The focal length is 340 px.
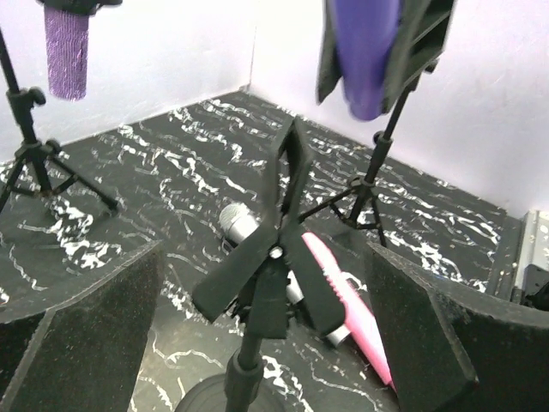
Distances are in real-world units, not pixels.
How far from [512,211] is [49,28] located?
81.9cm

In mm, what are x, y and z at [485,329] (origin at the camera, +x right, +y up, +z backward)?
(44, -24, -67)

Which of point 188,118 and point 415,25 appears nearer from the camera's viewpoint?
point 415,25

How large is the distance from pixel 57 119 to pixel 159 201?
0.251m

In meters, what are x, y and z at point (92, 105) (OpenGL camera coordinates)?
(-0.328, 0.193, -0.621)

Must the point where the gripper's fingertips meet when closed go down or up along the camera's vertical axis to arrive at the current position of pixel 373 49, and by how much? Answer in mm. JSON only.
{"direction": "up", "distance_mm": 103}

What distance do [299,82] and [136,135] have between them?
42.8 centimetres

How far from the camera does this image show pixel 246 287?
0.124 meters

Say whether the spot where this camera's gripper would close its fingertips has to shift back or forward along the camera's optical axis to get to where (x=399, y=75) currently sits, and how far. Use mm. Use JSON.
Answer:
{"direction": "forward", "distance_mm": 35}

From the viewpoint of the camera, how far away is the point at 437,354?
0.280ft

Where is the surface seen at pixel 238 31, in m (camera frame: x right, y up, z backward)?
(-0.073, 0.441, -0.829)

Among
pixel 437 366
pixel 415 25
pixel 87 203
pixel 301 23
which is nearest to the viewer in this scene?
pixel 437 366

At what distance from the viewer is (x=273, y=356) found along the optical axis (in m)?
0.363

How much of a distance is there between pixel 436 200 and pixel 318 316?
2.054 ft

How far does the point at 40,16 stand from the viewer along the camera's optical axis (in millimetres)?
497

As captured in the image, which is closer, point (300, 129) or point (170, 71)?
point (300, 129)

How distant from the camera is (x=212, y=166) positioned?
2.058ft

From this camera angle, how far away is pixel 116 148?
625mm

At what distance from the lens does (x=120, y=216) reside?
49.0 centimetres

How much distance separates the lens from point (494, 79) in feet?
1.995

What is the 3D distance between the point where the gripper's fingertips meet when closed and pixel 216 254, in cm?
32.5

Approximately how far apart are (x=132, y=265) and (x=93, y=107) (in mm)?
620

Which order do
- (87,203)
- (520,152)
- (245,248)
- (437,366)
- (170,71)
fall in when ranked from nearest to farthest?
(437,366) → (245,248) → (87,203) → (520,152) → (170,71)

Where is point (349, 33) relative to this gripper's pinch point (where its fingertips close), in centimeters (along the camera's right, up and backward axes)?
(4.4, 10.9, -2.2)

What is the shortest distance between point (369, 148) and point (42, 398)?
2.564ft

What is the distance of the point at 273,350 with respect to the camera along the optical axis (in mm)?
368

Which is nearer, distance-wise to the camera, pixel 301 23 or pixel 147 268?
pixel 147 268
